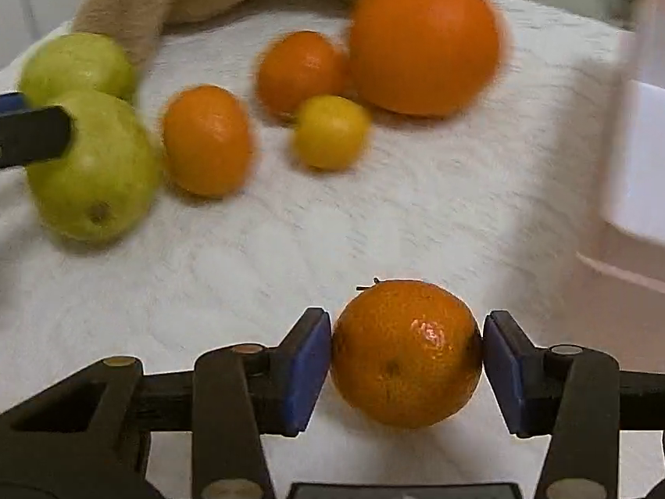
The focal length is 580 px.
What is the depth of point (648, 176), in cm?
27.5
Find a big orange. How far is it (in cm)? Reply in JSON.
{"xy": [404, 340], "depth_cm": 12.6}
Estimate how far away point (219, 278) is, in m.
0.222
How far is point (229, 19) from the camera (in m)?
0.363
